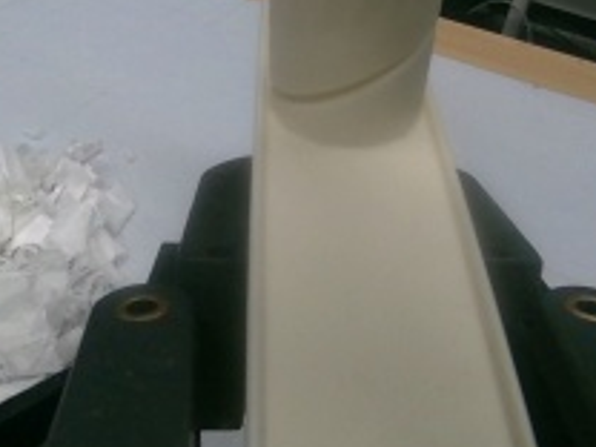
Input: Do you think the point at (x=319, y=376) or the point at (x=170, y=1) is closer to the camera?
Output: The point at (x=319, y=376)
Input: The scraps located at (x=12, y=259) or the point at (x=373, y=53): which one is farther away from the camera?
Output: The scraps located at (x=12, y=259)
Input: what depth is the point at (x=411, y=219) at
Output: 8.6 centimetres
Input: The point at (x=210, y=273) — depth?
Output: 8.1 centimetres
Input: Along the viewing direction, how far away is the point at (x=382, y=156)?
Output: 9.5 centimetres
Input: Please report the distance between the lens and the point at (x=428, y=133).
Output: 9.8 centimetres
